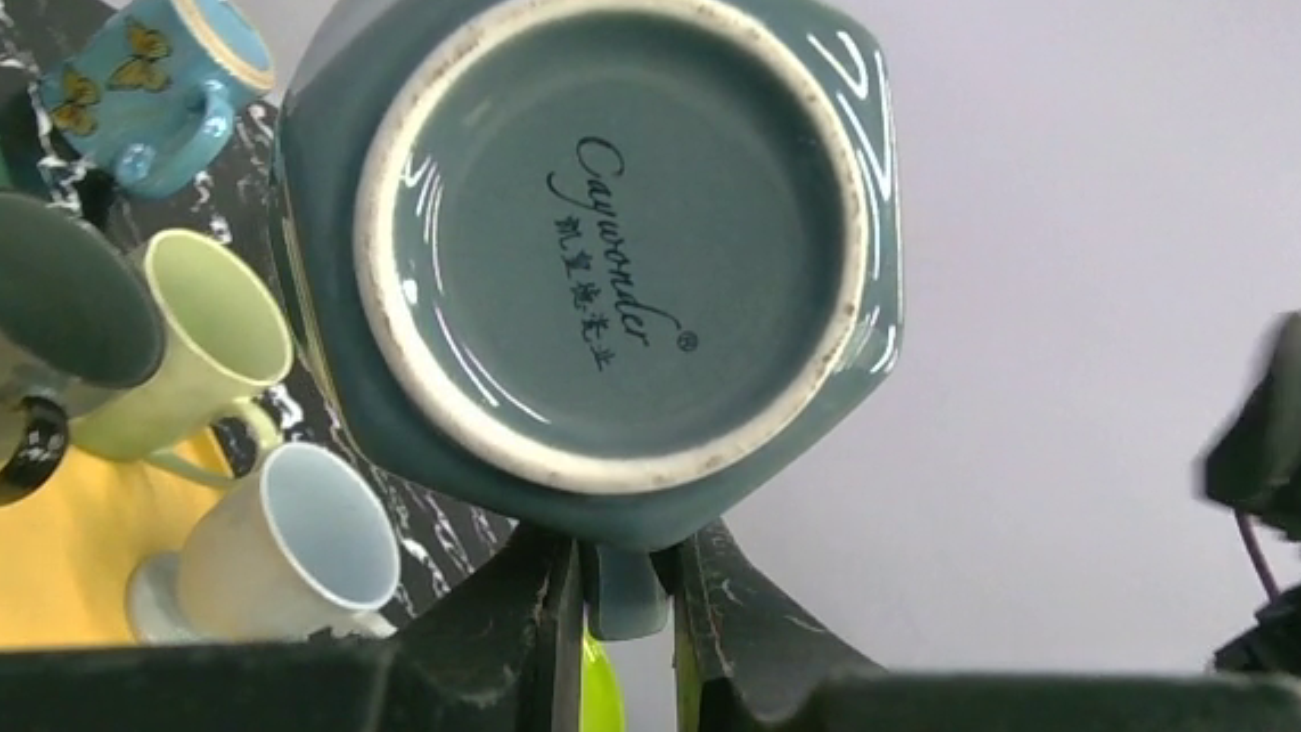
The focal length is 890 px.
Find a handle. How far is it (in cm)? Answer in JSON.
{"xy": [28, 470], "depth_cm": 30.5}
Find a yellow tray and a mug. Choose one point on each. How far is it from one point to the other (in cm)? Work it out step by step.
Yellow tray: pixel (28, 573), depth: about 36.2 cm
Mug: pixel (149, 99), depth: about 52.9 cm
Gap across the image: about 25.6 cm
Depth gap = 52.9 - 36.2 = 16.7 cm
Distance = sqrt(gap across the image^2 + depth gap^2) = sqrt(25.6^2 + 16.7^2) = 30.6 cm
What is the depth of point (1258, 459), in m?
0.284
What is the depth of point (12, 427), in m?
0.310
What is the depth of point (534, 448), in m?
0.086
